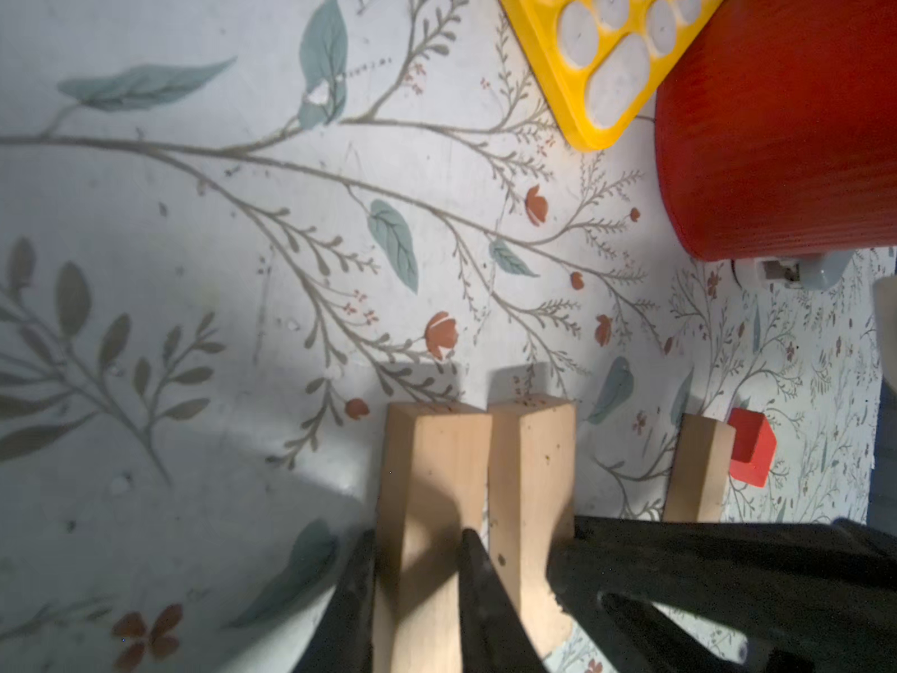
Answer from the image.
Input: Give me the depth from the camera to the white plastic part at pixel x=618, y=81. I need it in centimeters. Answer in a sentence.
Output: The white plastic part at pixel x=618, y=81 lies at roughly 12cm from the camera.
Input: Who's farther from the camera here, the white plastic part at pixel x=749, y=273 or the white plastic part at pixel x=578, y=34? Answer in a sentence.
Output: Of the white plastic part at pixel x=749, y=273 and the white plastic part at pixel x=578, y=34, the more remote from the camera is the white plastic part at pixel x=749, y=273.
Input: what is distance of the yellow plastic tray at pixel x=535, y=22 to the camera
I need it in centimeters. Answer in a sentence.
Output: The yellow plastic tray at pixel x=535, y=22 appears at a camera distance of 11cm.
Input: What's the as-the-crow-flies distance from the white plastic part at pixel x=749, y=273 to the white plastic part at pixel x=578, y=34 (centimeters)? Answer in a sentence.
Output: distance from the white plastic part at pixel x=749, y=273 to the white plastic part at pixel x=578, y=34 is roughly 17cm
